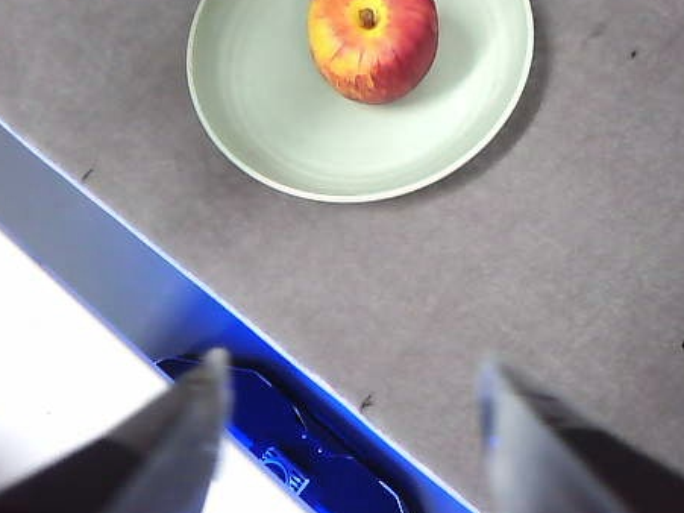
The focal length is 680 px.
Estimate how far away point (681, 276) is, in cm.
35.2
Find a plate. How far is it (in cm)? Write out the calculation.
Location: (255, 79)
Endpoints: (187, 49), (533, 49)
Size in pixels = 533 - 187 = 346 px
True size ≈ 20.0 cm
Distance from the camera = focal length * true size / size in pixels = 680 * 20.0 / 346 = 39.3 cm
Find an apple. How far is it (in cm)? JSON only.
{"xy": [373, 29], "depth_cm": 34.9}
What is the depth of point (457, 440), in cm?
34.3
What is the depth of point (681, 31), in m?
0.394
